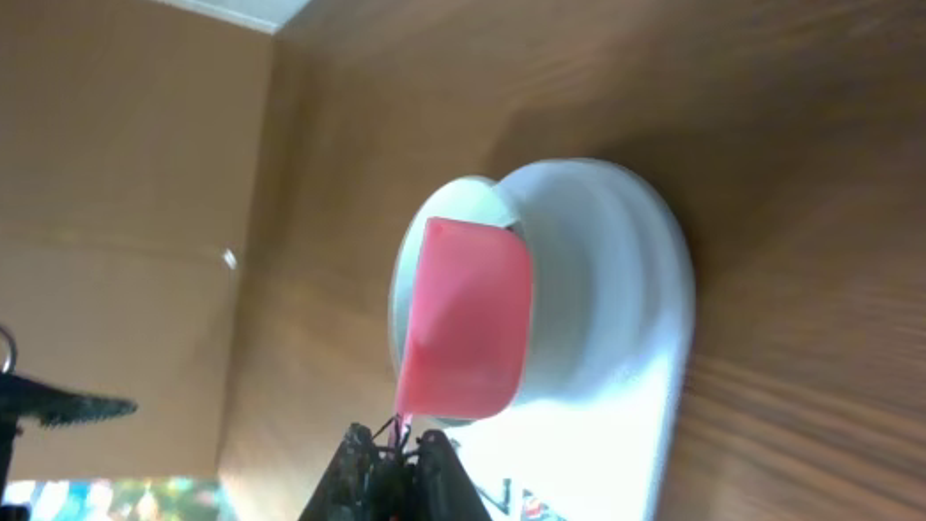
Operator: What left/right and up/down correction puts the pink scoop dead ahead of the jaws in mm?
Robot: 11 mm to the right and 16 mm up.
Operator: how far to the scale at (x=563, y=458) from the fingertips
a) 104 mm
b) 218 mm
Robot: b
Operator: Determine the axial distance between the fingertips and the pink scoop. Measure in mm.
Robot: 19 mm.
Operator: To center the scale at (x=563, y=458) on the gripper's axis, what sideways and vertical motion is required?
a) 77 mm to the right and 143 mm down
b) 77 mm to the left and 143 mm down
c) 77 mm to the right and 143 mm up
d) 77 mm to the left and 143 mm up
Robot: a
